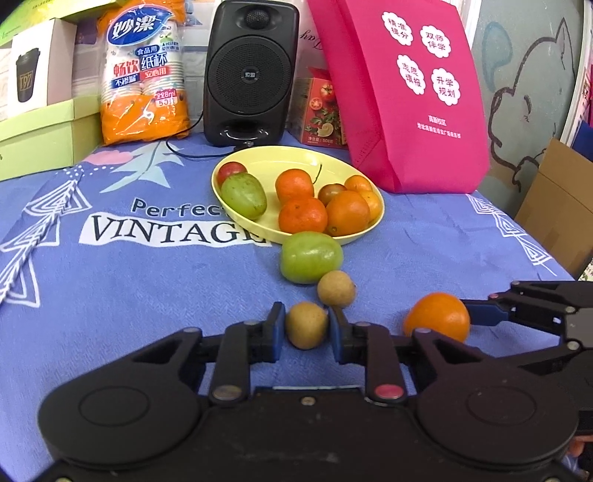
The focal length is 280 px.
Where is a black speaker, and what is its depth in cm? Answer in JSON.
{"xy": [251, 71], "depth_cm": 31.8}
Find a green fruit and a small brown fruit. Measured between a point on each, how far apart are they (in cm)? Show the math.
Green fruit: pixel (310, 257), depth ≈ 18.2 cm
Small brown fruit: pixel (307, 323), depth ≈ 14.1 cm
Difference in the image plane ≈ 3.3 cm
Depth difference = 18.2 - 14.1 = 4.1 cm
Distance = √(difference in the image plane² + depth difference²) = √(3.3² + 4.1²) = 5.3 cm
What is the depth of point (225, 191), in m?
0.234
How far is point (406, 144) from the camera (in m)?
0.333
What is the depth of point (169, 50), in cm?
30.1
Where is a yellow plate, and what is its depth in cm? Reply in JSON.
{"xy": [282, 156], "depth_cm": 34.8}
